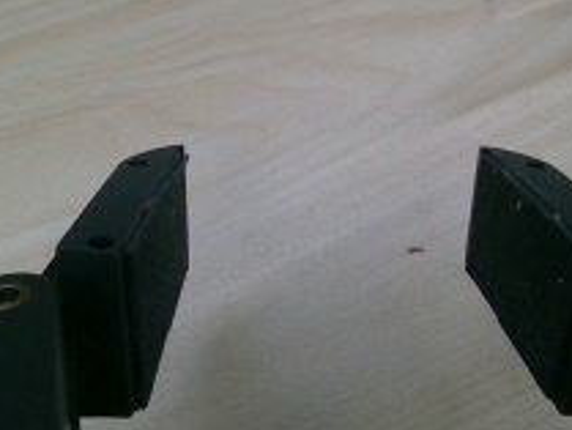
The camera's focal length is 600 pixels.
What's the depth of the spot at <275, 401> in this frame? roughly 4.7 in
whether the spot at <354, 28> is farther from the viewer than the spot at <269, 261>
(yes/no) yes
How do the spot at <329, 384> and the spot at <127, 20> compare, which is closer to the camera? the spot at <329, 384>
Check if the spot at <266, 215> is closer to camera than the spot at <39, 305>. (yes/no) no
How far apart, point to point, are the spot at <269, 261> and the spot at <329, 384>? roughly 1.2 in
